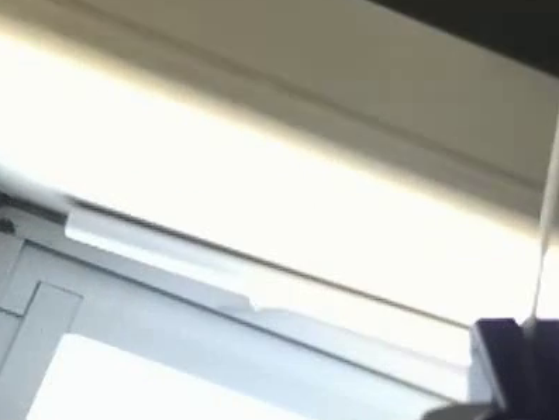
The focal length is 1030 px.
Of point (528, 159) and point (297, 336), the camera is farther from point (297, 336).
From the camera's viewpoint, the closer of point (35, 143) and point (338, 124) is point (338, 124).
Of point (285, 140) and point (416, 299), the camera is farther from point (416, 299).
From the lens, point (380, 124) is about 0.235 meters away.
